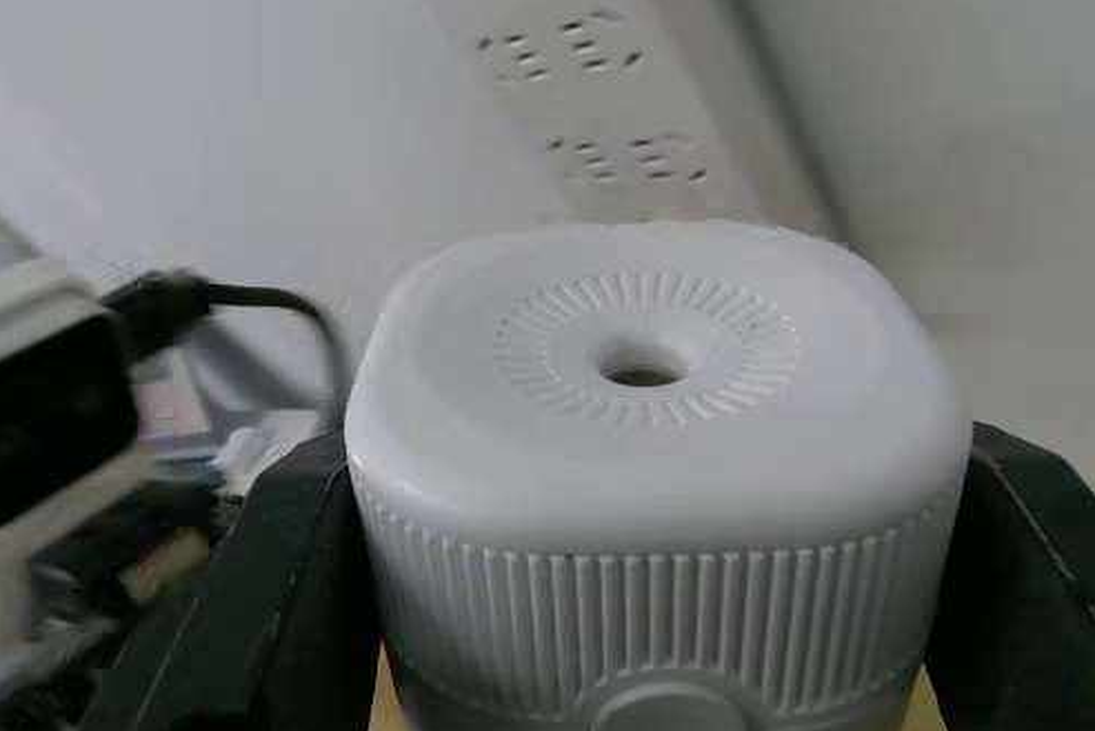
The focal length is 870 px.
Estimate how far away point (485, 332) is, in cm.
8.9
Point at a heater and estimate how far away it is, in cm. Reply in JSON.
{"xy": [651, 483], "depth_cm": 6.6}
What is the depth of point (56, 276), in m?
0.19
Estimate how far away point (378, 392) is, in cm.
7.8
